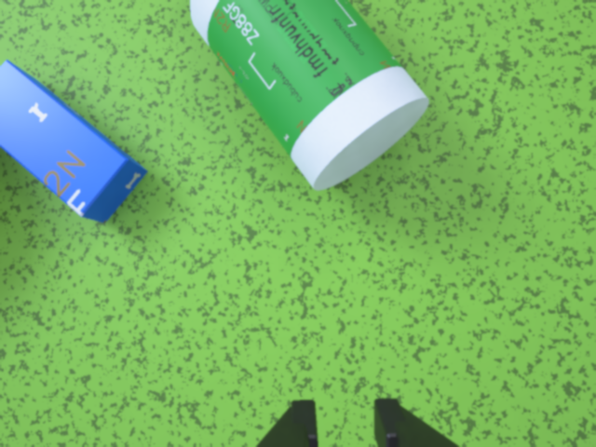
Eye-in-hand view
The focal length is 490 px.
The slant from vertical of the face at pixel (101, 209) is 0°.
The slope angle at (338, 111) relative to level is 13°.
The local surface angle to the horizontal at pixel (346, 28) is 31°.
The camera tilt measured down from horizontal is 80°.
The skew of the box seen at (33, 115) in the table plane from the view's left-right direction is 39°.
